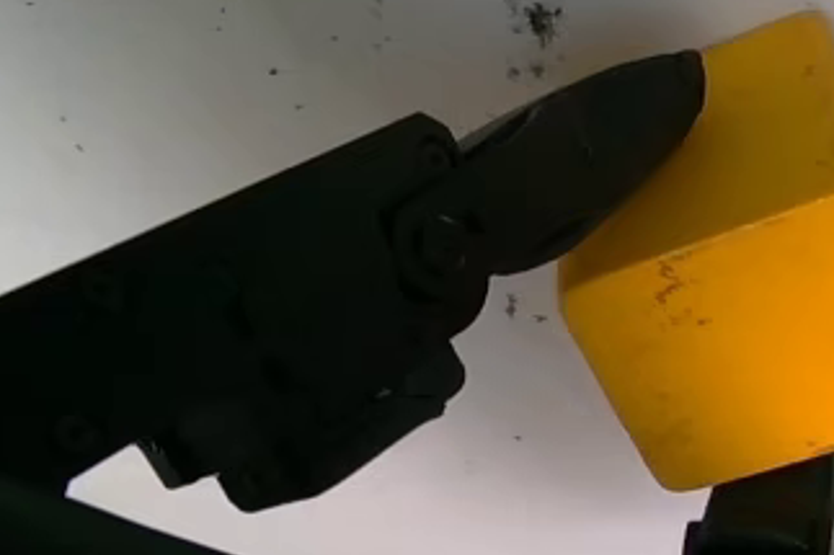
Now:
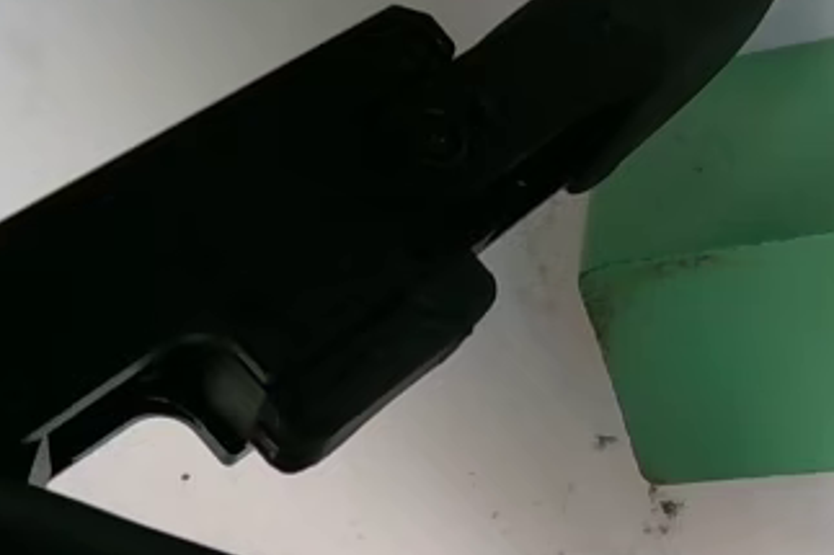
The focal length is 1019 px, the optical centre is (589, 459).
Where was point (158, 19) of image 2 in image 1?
out of view
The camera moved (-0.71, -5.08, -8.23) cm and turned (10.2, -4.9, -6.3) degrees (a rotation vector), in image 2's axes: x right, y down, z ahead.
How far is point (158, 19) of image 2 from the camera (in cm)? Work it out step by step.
Match in image 1: out of view, so can't triangulate
Depth by eye ≈ 16.7 cm
